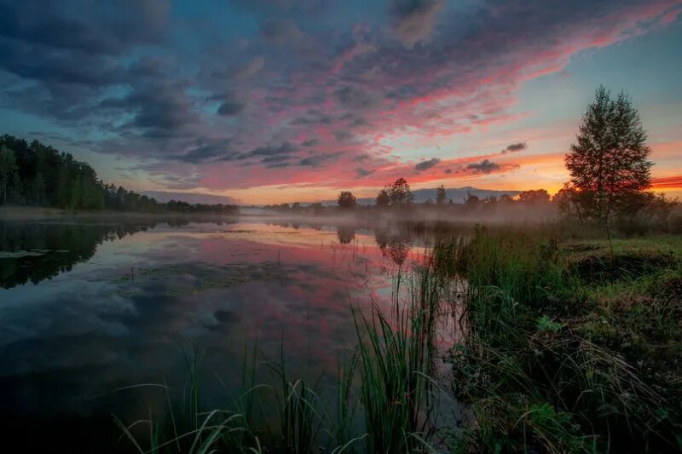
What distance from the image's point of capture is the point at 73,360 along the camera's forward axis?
19.4ft

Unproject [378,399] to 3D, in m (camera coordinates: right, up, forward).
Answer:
(0.40, -1.85, 3.33)

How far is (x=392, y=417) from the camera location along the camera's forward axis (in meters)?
3.26

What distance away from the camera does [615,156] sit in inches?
1013

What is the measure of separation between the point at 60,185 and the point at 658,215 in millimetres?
108531

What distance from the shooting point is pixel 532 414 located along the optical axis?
3355 mm

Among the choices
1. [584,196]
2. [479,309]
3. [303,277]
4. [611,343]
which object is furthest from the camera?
[584,196]

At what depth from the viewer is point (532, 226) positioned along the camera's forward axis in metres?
20.0

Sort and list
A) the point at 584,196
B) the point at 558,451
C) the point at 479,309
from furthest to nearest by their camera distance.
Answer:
the point at 584,196
the point at 479,309
the point at 558,451

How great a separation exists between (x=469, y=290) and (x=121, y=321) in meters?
8.88

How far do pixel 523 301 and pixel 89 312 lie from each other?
11.5 metres

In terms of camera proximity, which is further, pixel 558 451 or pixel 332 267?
pixel 332 267

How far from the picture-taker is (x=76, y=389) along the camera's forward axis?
499cm

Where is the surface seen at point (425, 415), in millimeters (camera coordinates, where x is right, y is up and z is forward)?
(1197, -2660, 4379)

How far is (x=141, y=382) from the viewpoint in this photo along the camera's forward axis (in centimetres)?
521

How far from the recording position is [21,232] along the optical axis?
1288 inches

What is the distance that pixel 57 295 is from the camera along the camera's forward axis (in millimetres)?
9789

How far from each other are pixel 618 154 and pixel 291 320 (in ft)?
102

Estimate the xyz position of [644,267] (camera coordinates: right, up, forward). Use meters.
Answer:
(7.82, -1.06, 8.01)

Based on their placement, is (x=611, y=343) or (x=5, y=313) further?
(x=5, y=313)

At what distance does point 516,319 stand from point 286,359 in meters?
4.55

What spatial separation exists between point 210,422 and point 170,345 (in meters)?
3.24

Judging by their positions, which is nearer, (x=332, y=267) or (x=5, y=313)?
(x=5, y=313)
